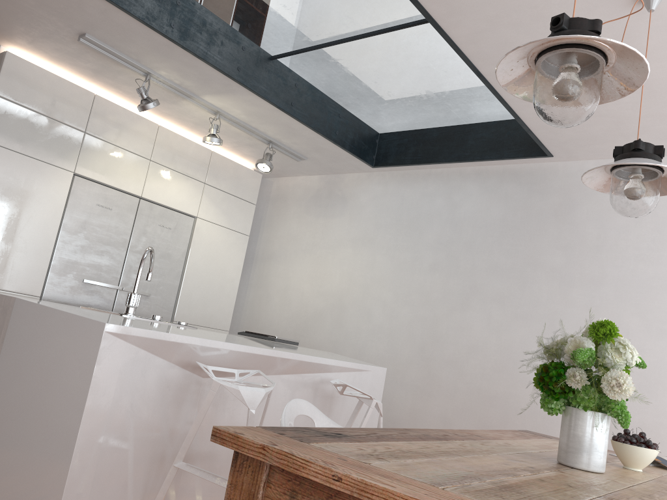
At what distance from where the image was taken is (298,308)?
5.25 meters

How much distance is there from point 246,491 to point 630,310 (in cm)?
312

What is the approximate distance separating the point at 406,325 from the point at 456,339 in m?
0.44

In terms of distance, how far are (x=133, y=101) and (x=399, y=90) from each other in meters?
2.04

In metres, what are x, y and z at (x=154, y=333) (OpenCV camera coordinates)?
(-0.78, 0.37, 2.52)

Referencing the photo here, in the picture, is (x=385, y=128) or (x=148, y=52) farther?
(x=385, y=128)

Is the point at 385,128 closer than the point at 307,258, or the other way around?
the point at 385,128

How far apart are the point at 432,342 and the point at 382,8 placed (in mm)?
2381

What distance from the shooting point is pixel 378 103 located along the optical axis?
173 inches

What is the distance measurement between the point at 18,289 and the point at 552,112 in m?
3.68

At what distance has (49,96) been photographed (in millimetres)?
4011

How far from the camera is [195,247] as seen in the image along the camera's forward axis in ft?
16.5

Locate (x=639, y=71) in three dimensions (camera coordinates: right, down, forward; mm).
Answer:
(765, -447, 1445)

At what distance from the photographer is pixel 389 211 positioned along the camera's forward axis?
488 cm

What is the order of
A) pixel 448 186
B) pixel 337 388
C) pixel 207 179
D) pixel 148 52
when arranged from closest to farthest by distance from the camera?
pixel 337 388 → pixel 148 52 → pixel 448 186 → pixel 207 179

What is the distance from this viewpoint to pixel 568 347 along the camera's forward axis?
5.33 feet

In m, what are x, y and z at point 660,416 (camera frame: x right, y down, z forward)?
(1.89, 0.97, 3.34)

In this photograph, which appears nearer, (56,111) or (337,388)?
(337,388)

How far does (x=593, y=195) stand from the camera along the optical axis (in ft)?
12.7

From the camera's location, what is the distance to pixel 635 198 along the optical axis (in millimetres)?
2055

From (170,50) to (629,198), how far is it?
269cm

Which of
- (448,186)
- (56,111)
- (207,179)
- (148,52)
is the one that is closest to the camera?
(148,52)

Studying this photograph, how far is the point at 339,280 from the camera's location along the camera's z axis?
16.5 ft
